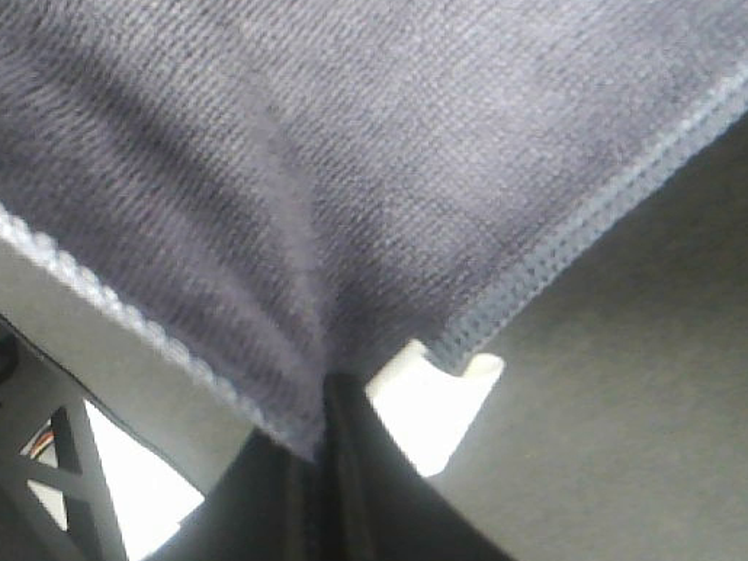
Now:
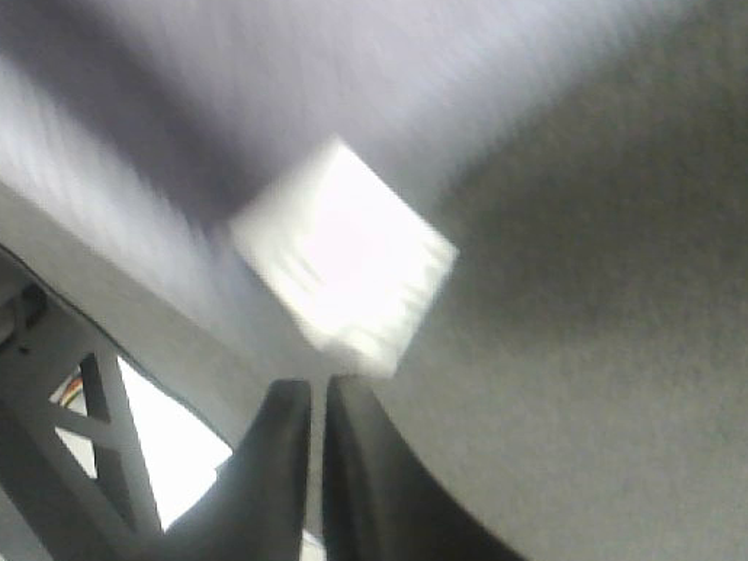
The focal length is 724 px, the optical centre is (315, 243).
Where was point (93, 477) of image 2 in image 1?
[64, 528]
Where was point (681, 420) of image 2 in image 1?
[585, 449]
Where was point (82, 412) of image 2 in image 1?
[52, 464]
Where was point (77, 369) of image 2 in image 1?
[48, 423]
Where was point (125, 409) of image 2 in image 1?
[96, 461]
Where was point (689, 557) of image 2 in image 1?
out of view
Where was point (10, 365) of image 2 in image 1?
out of view
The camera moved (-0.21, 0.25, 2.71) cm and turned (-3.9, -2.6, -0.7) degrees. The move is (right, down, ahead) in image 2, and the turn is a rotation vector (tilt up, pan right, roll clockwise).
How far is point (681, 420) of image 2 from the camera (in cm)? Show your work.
Match in image 1: (585, 449)
Lens distortion: small
With the camera's turn undone = (585, 449) rotated by (3.9, 2.6, 0.7) degrees = (616, 403)
Parallax in x = 616 − 681 = -65 px
Pixels from centre = 616 − 315 = 301 px
Depth = (focal length × move right − pixels from centre × move ahead) ÷ parallax = (724 × (-0.21) − 301 × 2.71) ÷ (-65) = (-152.04 − 815.71) ÷ (-65) = -967.75 ÷ (-65) = 14.9 cm
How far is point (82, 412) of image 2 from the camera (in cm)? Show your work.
Match in image 1: (52, 464)
Lens distortion: small
With the camera's turn undone = (52, 464) rotated by (3.9, 2.6, 0.7) degrees = (91, 405)
Parallax in x = 91 − 82 = 9 px, too small to triangulate
Depth ≈ 45.0 cm
